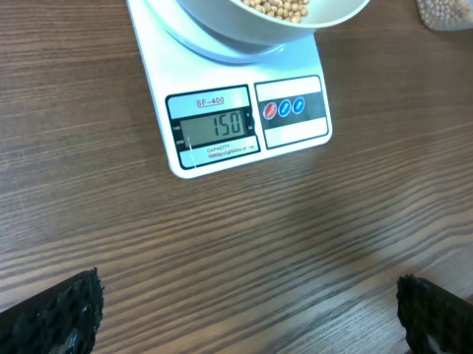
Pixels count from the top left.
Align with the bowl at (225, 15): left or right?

left

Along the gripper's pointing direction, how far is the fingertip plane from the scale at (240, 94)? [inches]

7.3 inches

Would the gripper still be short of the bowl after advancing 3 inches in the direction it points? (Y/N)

Y

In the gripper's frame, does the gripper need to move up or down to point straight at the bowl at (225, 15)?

up

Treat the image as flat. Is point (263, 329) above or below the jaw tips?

below

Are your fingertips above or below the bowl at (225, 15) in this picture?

below

